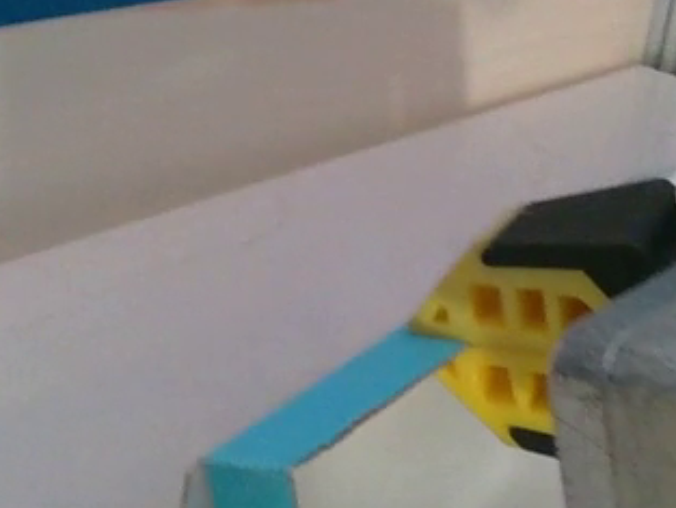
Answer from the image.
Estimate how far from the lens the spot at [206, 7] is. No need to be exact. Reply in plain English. 546 millimetres, roughly.
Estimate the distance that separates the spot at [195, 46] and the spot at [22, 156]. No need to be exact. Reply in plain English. Best guess: 129 millimetres.
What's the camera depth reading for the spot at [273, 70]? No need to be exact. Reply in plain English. About 596 millimetres from the camera.
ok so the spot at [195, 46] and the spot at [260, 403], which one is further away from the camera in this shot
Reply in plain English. The spot at [195, 46] is farther.
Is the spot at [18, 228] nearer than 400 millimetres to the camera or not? No
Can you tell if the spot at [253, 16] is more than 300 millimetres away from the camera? Yes
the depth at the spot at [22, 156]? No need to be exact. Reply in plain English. 512 millimetres or so.
